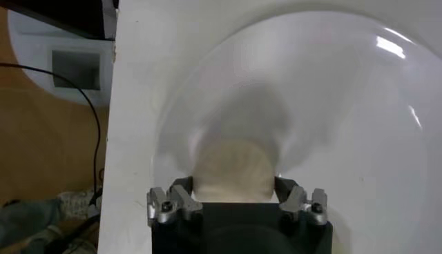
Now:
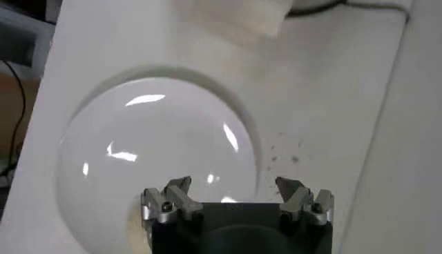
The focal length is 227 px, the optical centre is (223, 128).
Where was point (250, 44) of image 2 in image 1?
out of view
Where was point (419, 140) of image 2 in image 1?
out of view
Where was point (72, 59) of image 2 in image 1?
[147, 29]
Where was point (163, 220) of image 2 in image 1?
on the gripper
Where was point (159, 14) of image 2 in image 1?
out of view
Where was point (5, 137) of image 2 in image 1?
[88, 167]
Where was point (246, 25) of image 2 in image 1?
out of view
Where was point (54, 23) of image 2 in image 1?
[112, 40]
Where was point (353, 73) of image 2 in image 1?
out of view
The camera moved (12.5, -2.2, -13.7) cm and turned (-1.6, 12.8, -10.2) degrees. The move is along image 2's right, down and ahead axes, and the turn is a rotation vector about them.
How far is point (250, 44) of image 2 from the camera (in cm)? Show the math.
Match in image 1: out of view, so can't triangulate
Depth ≈ 40.0 cm
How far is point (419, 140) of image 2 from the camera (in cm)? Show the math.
Match in image 1: out of view, so can't triangulate
Depth ≈ 36.9 cm
